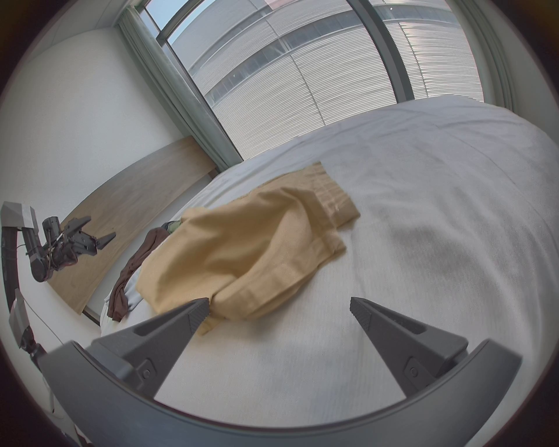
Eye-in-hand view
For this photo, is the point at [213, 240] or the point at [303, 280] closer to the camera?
point at [303, 280]
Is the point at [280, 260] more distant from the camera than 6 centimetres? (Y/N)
Y
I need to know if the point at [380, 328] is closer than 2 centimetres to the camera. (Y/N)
N
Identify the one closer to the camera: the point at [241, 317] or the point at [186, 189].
point at [241, 317]
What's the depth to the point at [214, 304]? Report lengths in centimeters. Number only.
11.4
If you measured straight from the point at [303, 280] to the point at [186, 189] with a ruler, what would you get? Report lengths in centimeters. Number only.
122.4
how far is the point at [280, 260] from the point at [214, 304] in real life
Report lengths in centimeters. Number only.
6.8
